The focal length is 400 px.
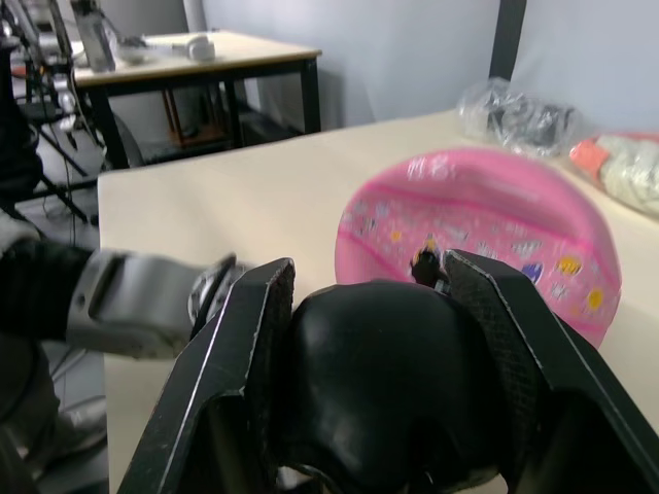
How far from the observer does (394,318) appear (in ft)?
0.241

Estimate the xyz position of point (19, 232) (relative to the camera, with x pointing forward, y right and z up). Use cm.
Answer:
(22.6, -17.7, 0.7)

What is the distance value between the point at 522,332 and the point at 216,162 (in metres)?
0.672

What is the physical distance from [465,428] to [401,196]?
221 mm

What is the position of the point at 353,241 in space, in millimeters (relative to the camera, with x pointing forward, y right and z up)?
(272, 16, 2)

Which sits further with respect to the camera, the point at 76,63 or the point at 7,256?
the point at 76,63

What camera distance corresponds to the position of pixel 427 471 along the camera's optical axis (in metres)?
0.060

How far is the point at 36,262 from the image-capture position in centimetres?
21.9

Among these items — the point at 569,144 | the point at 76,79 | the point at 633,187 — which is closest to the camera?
the point at 633,187

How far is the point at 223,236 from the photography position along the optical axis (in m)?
0.470

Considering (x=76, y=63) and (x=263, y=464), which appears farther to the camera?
(x=76, y=63)

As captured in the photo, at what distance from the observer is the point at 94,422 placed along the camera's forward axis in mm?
926

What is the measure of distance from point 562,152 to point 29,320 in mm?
660

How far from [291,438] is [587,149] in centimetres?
61.6

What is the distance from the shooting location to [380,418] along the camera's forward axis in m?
0.061

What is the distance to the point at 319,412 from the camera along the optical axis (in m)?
0.064

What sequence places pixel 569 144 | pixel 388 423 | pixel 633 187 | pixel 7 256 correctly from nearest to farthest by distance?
pixel 388 423 < pixel 7 256 < pixel 633 187 < pixel 569 144

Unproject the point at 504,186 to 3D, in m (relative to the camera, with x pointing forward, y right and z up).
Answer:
(0.237, 0.102, 0.034)

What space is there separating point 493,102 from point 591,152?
198mm

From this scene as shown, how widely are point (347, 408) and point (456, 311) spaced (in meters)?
0.029

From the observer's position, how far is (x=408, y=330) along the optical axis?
7.2cm

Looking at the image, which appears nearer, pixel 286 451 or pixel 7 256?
pixel 286 451

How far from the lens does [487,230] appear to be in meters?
0.242
